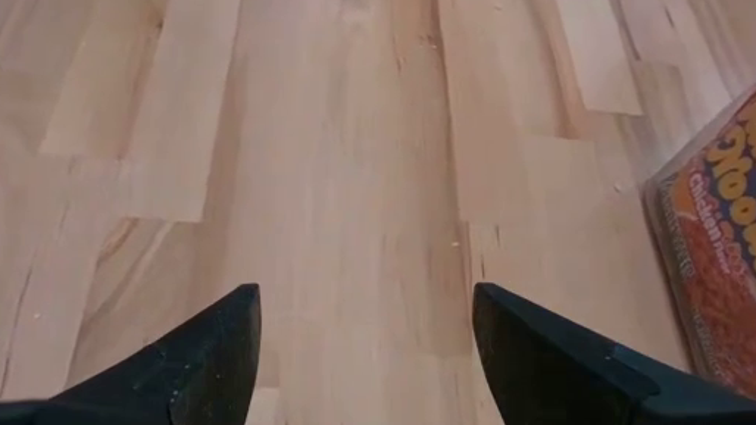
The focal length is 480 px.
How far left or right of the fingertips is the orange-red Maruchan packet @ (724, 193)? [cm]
right by 17.5 centimetres

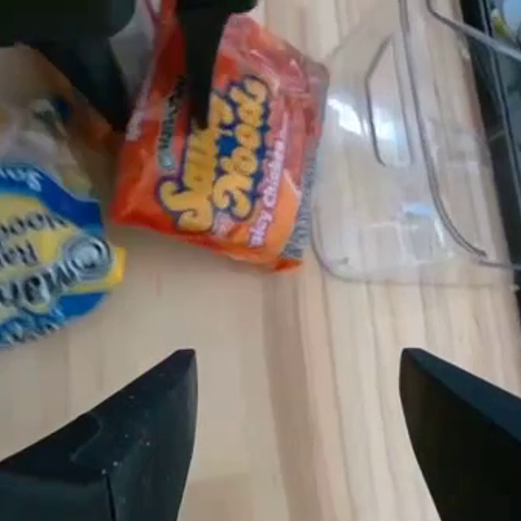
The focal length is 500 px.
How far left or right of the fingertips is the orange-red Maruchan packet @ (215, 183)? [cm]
left by 3.2 centimetres

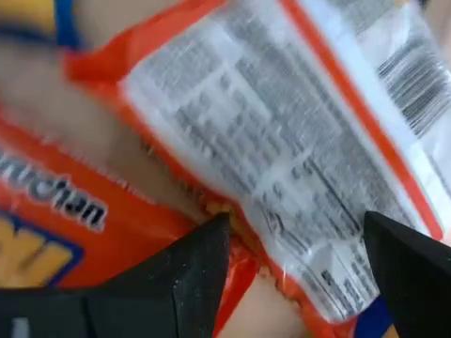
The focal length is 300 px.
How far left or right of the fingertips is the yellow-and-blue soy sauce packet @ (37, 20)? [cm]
left by 8.8 centimetres

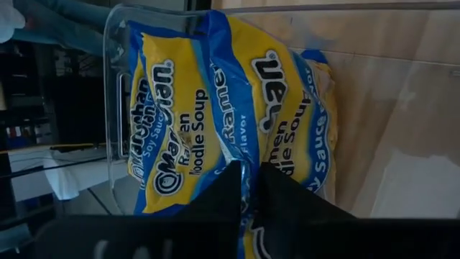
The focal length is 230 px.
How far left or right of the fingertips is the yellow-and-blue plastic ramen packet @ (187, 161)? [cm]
left by 3.8 centimetres

